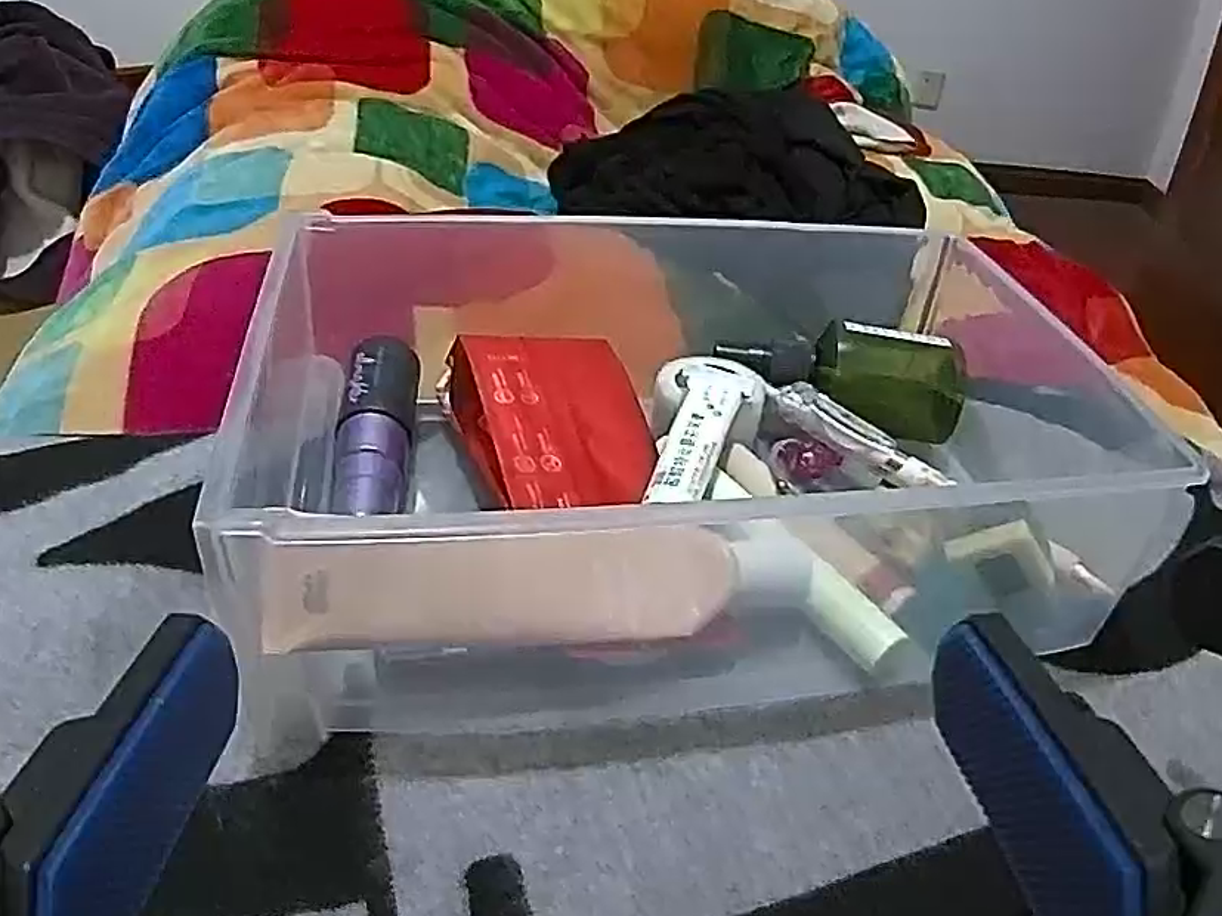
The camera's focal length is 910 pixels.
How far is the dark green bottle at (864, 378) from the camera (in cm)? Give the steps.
True span ≈ 9.4 cm
Endpoints: (717, 354), (964, 395)
Span in pixels = √((964 - 717)² + (395 - 354)²) = 250 px
Distance = focal length × true span / span in pixels = 910 × 9.4 / 250 = 34.2 cm
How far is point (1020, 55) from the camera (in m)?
1.954
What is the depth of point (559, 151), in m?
0.815
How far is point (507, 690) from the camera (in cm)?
20.2
